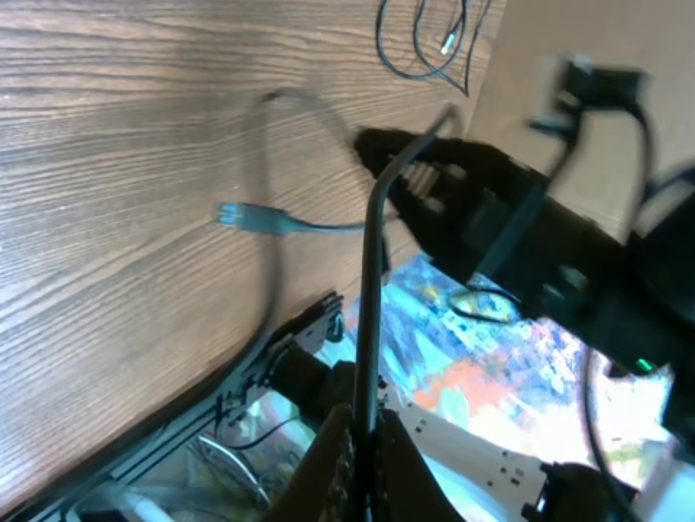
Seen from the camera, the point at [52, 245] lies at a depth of 325 millimeters.
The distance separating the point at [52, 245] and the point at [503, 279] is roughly 293 millimeters.
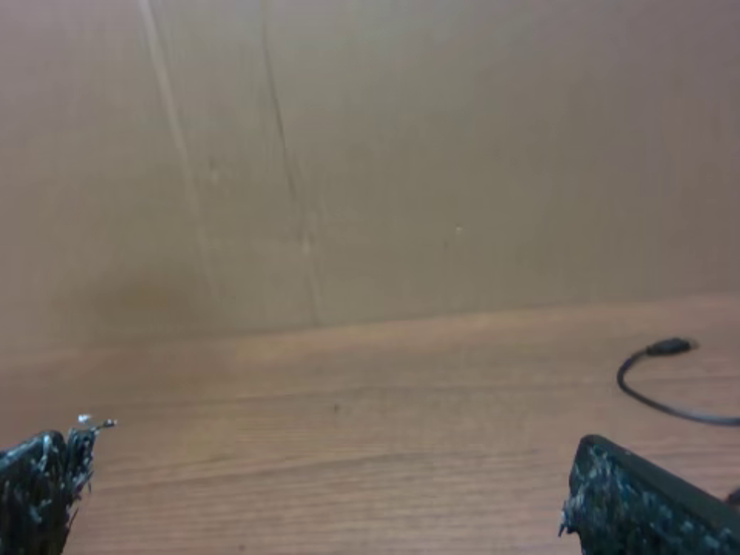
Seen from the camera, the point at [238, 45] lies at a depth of 566 millimeters.
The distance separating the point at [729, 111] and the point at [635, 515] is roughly 591 millimeters.
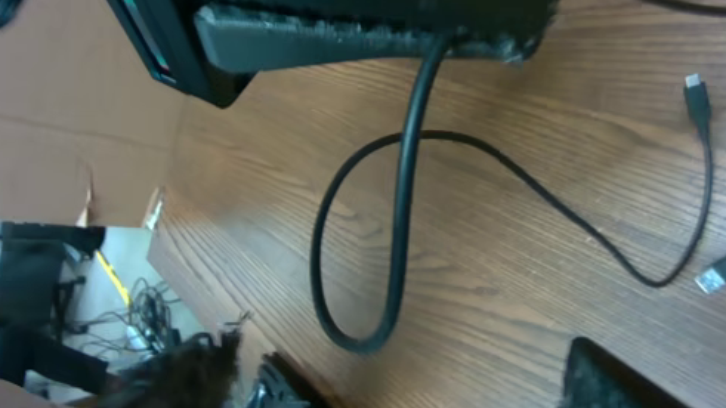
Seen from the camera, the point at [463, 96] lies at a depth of 441 millimeters.
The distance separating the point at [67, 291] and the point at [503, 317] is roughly 4485 millimeters.
